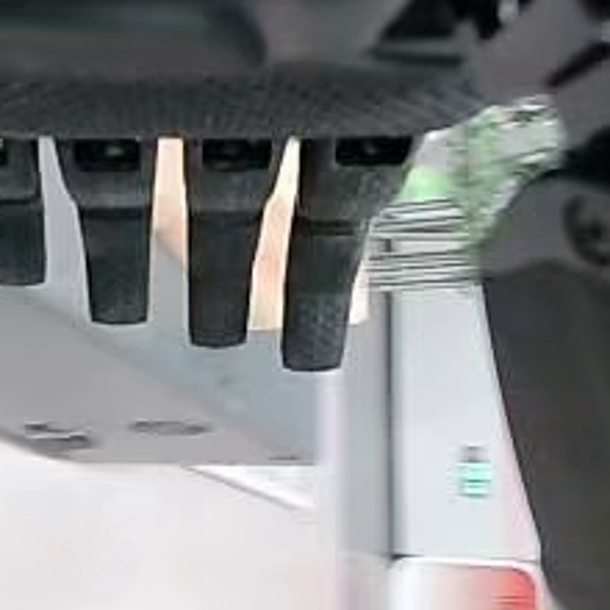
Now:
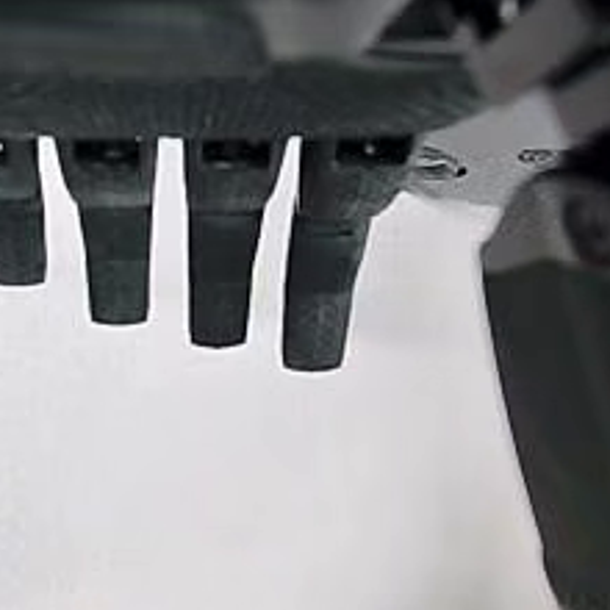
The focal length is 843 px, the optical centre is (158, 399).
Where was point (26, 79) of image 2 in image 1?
on the gripper
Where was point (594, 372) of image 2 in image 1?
on the gripper
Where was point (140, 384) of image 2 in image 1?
out of view
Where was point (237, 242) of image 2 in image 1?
on the gripper
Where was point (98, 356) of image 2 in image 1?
out of view
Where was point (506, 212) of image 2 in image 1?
on the gripper
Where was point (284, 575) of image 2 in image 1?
out of view
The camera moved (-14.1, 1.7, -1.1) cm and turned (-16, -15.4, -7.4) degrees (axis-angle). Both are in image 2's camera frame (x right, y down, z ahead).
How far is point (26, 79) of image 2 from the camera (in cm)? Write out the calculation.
In image 1: it moves with the camera, so can't triangulate
Depth ≈ 7.2 cm
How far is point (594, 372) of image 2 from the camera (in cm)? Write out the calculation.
In image 1: it moves with the camera, so can't triangulate
Depth ≈ 6.9 cm
